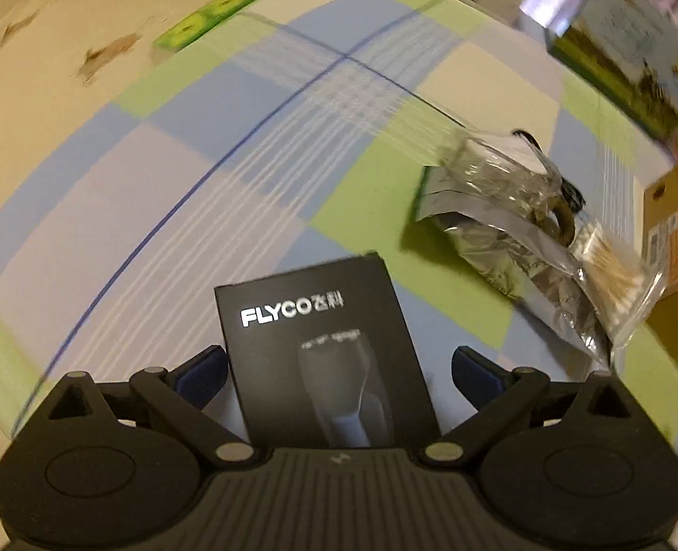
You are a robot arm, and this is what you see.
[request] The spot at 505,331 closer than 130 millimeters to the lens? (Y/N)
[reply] N
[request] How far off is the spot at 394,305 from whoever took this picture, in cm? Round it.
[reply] Roughly 13 centimeters
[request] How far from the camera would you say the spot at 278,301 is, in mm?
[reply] Roughly 134 millimeters
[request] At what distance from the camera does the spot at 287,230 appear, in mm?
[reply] Roughly 214 millimeters
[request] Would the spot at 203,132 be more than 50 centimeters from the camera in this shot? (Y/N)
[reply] N
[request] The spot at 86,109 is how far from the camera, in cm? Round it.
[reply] Roughly 51 centimeters
